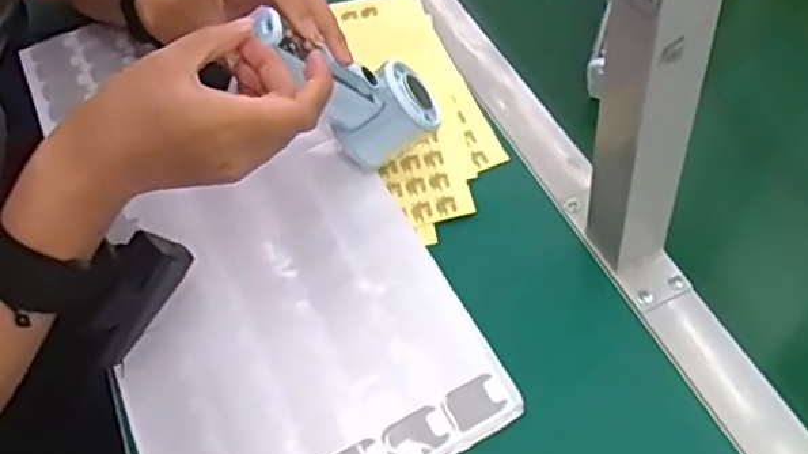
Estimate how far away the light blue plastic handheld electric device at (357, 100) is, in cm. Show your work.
Endpoints: (262, 6), (382, 167)
Physical size ~ 12.8 cm
Size in pixels = sqrt((382 - 262)**2 + (167 - 6)**2) = 201 px
Focal length ~ 810 px
Distance from the camera = focal length * physical size / size in pixels = 810 * 12.8 / 201 = 51.6 cm
